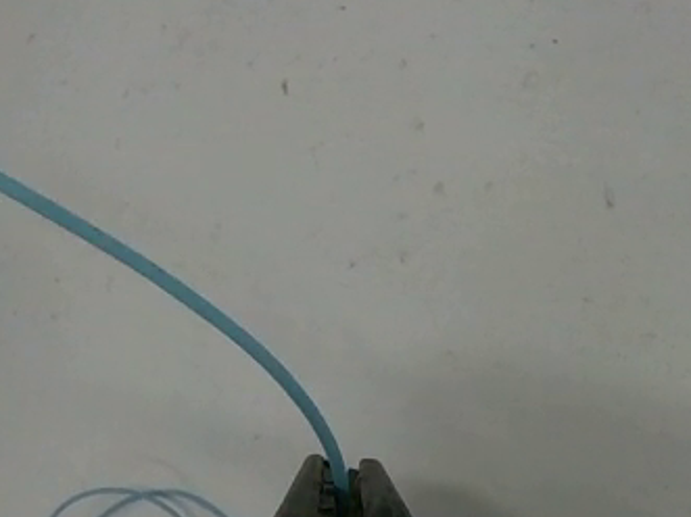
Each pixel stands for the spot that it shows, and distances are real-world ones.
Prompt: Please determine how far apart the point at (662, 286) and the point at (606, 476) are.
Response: Just about 1.7 inches.

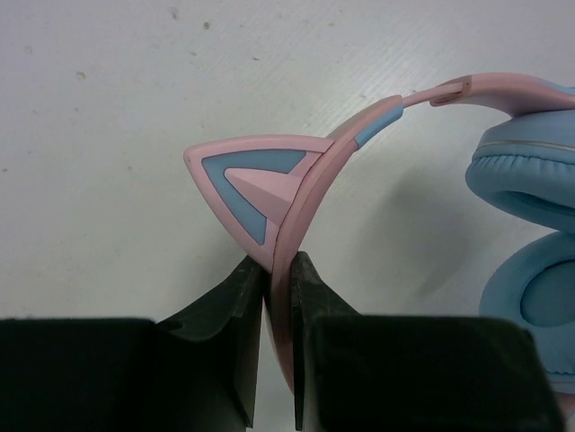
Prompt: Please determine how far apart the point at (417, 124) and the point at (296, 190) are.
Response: Just about 7.5 inches.

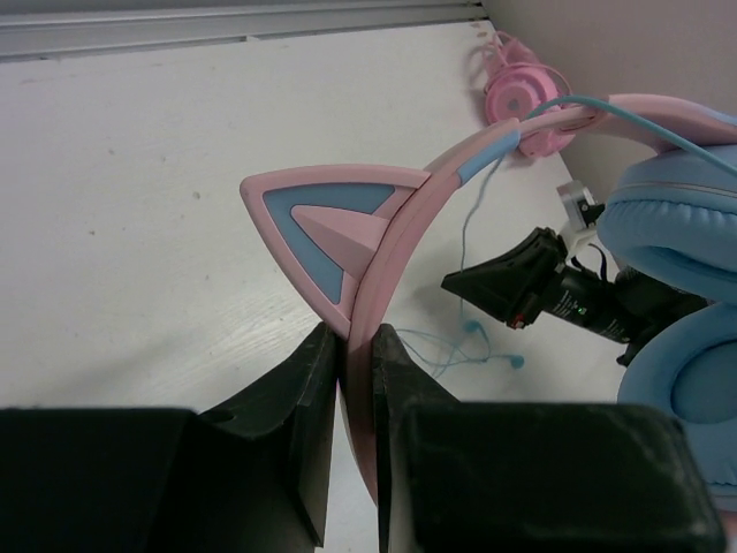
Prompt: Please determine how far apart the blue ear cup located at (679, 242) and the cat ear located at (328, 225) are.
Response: Just about 4.8 inches.

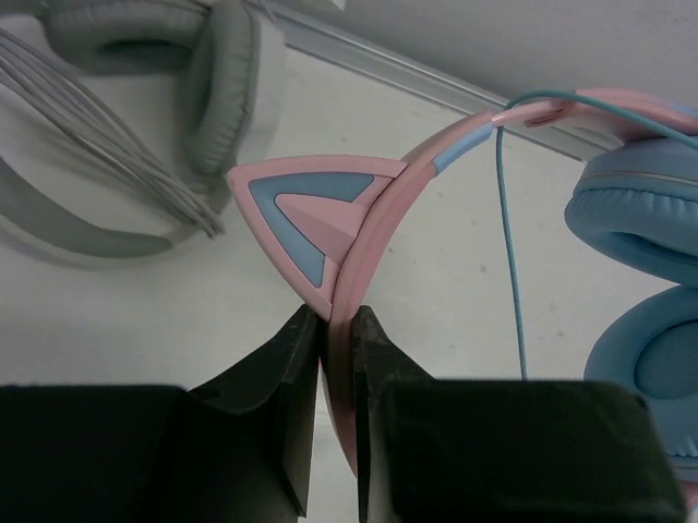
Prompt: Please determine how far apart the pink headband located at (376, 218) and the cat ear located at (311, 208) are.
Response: Just about 0.8 inches.

